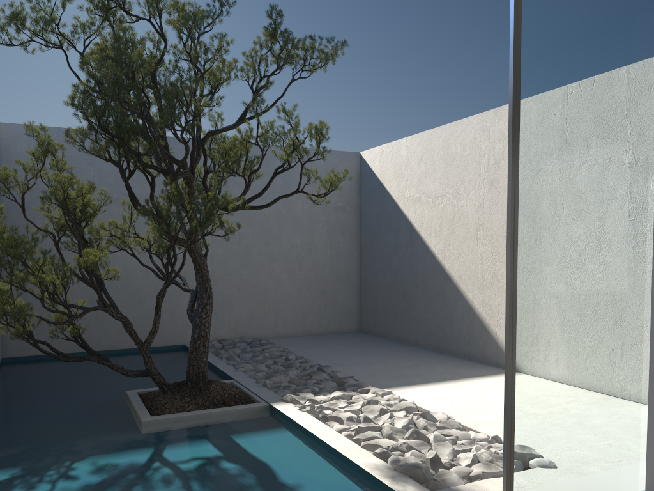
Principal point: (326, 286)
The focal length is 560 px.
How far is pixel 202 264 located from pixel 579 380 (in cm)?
318

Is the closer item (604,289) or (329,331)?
(604,289)

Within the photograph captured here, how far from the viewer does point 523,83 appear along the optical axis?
2.33 m

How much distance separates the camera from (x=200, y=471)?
333 centimetres

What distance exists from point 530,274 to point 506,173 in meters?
3.79

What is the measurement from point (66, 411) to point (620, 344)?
4.08m

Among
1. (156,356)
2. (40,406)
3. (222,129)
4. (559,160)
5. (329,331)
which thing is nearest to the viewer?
(559,160)

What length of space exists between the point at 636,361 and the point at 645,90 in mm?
1285

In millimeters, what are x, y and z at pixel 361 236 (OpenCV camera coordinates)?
(533, -759, 8645)

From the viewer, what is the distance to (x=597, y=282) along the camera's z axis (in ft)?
8.47

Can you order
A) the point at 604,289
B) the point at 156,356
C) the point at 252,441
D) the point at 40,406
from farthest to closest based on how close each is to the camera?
the point at 156,356, the point at 40,406, the point at 252,441, the point at 604,289

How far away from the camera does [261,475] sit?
3262 mm

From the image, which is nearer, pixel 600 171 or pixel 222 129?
pixel 600 171

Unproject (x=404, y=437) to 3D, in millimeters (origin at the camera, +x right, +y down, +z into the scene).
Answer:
(515, 1002, 3748)

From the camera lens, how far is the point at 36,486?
123 inches

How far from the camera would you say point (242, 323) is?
26.1 feet

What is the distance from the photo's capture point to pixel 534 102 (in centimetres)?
236

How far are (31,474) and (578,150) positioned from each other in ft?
11.1

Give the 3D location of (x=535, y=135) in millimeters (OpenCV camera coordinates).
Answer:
(875, -632, 2371)

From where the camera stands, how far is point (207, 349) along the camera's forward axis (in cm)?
470

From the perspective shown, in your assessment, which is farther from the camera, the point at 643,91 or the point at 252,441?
the point at 252,441

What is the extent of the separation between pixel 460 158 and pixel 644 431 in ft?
14.3

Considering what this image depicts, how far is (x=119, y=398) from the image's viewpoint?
5.00 meters
